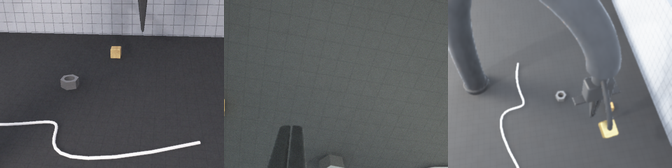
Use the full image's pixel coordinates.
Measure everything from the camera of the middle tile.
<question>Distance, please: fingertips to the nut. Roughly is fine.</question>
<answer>16cm.</answer>
